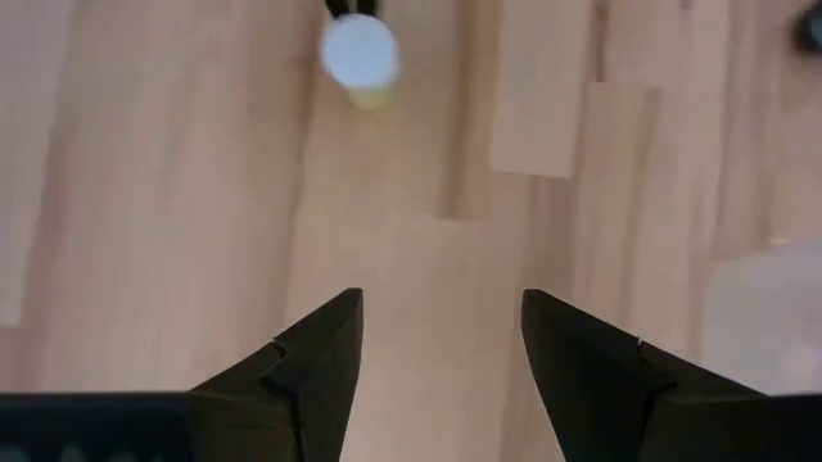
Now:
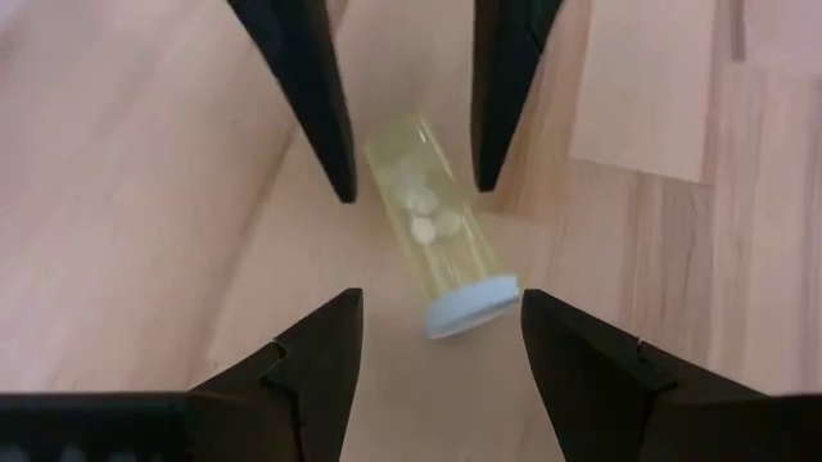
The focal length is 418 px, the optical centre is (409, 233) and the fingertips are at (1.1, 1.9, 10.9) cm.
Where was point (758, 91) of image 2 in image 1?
[611, 105]
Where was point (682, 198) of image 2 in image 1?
[561, 194]
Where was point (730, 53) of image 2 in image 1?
[594, 77]
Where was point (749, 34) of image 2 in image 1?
[608, 60]
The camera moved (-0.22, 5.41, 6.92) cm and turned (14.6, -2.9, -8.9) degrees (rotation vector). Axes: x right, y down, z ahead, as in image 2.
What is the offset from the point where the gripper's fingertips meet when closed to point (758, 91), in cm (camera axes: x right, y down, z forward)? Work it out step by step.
Same point in image 1: (611, 105)
Lens distortion: small
Without the rotation = (611, 105) rotated by (-14.6, 2.9, 8.9) degrees = (639, 247)
Disparity in y = 247 - 91 = 156 px
Pixels from centre = 247 - 233 = 14 px
Depth = (focal length · move down - pixels from centre · move ahead) / disparity = (418 · 5.41 - 14 · 6.92) / 156 = (2261.38 - 96.88) / 156 = 2164.5 / 156 = 13.9 cm
Right of the camera ≈ 11.8 cm
Down from the camera ≈ -4.8 cm
From the fingertips = (right, down, depth) - fingertips = (11.8, -4.8, 13.9) - (1.1, 1.9, 10.9) = (10.7, -6.7, 3.0) cm
Between the fingers? no
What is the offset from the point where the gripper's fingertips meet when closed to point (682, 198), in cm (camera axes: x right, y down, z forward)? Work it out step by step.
Same point in image 1: (561, 194)
Lens distortion: small
Without the rotation = (561, 194) rotated by (-14.6, 2.9, 8.9) degrees = (584, 328)
Disparity in y = 328 - 198 = 130 px
Pixels from centre = 328 - 233 = 95 px
Depth = (focal length · move down - pixels from centre · move ahead) / disparity = (418 · 5.41 - 95 · 6.92) / 130 = (2261.38 - 657.4) / 130 = 1603.98 / 130 = 12.3 cm
Right of the camera = (x - centre x) · depth / focal length = (682 - 409) · 12.3 / 418 = 8.0 cm
Down from the camera = (y - centre y) · depth / focal length = (198 - 233) · 12.3 / 418 = -1.0 cm
From the fingertips = (right, down, depth) - fingertips = (8.0, -1.0, 12.3) - (1.1, 1.9, 10.9) = (6.9, -2.9, 1.4) cm
Between the fingers? no
